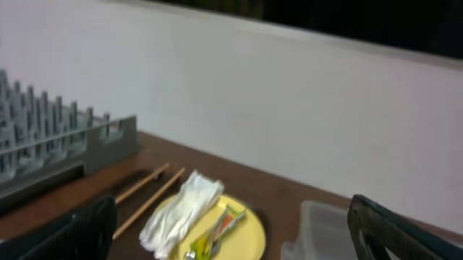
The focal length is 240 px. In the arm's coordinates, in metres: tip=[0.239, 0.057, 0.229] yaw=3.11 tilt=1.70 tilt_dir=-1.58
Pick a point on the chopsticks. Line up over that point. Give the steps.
Chopsticks: at (136, 189)
Going straight down, the gripper lands: below the picture
Gap right in the picture ~ -0.152 m
Gap up in the picture ~ 0.313 m
Picture right, in the arm's axes = (cos(yaw), sin(yaw)) = (cos(3.11), sin(3.11)) = (-1.000, 0.032)
Picture up, in the arm's axes = (-sin(yaw), cos(yaw)) = (-0.032, -1.000)
Move = gap right * picture right + gap up * picture up = -0.152 * (-1.000, 0.032) + 0.313 * (-0.032, -1.000) = (0.142, -0.318) m
Goal = tip + move = (0.239, 0.057) + (0.142, -0.318) = (0.381, -0.261) m
Distance to move = sqrt(0.142**2 + (-0.318)**2) = 0.348 m
Lined up before the move (within 0.02 m)? 0.348 >= 0.02, so no
